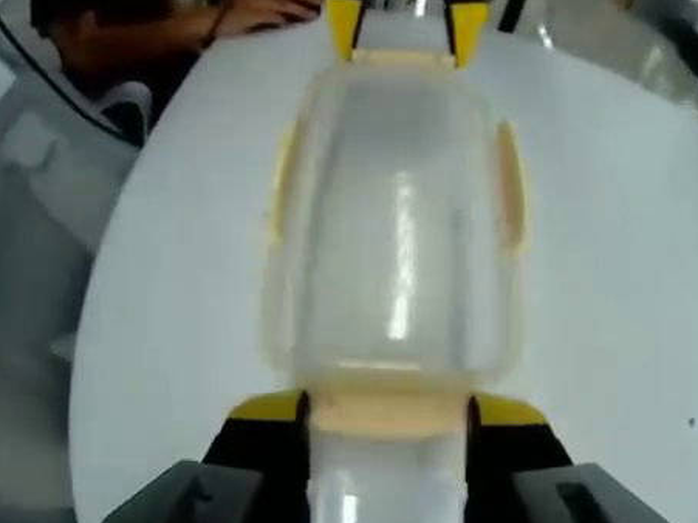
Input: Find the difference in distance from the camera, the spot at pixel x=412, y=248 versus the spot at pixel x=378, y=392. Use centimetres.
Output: 9.7 centimeters
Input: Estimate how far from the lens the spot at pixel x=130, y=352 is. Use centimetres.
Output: 21.0 centimeters
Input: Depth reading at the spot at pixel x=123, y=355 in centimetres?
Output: 20.9 centimeters
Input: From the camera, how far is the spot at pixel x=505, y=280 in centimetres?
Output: 21.7 centimeters
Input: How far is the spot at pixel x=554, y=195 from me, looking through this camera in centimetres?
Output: 24.2 centimeters
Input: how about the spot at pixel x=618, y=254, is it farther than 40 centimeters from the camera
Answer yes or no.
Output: No
